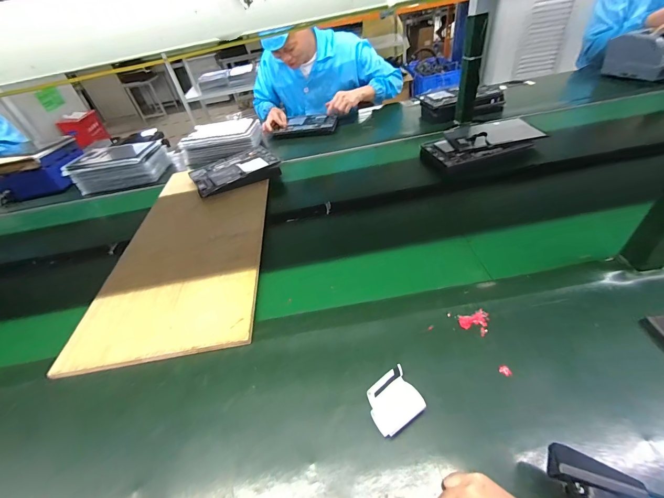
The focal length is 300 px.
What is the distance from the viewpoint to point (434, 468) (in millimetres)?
360

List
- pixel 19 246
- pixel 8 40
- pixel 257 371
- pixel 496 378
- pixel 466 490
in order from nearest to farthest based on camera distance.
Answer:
pixel 8 40, pixel 466 490, pixel 496 378, pixel 257 371, pixel 19 246

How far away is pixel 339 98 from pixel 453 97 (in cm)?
41.2

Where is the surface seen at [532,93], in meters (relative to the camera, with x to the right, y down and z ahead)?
(0.887, -0.687, 1.320)

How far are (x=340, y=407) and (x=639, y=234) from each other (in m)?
0.547

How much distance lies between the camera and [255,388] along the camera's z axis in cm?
46.3

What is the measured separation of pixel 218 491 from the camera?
1.228 ft

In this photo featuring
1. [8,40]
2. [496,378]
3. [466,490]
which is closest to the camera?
[8,40]

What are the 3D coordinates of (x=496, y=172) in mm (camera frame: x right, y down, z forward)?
(434, -202, 785)

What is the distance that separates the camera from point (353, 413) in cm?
42.2

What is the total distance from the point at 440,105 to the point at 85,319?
1.157 meters

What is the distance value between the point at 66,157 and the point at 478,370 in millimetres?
1486

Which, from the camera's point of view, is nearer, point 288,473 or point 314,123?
point 288,473

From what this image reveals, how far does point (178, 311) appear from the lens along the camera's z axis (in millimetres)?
564

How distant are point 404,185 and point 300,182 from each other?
1.175 feet

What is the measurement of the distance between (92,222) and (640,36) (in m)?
2.122

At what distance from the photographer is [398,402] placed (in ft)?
1.291

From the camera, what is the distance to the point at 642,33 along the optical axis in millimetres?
1063

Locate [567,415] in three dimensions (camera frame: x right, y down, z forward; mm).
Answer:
(301, 213, 381)

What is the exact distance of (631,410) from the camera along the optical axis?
368 millimetres

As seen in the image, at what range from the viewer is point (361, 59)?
47.39 inches

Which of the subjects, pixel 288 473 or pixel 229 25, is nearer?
pixel 229 25

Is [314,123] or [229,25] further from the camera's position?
[314,123]
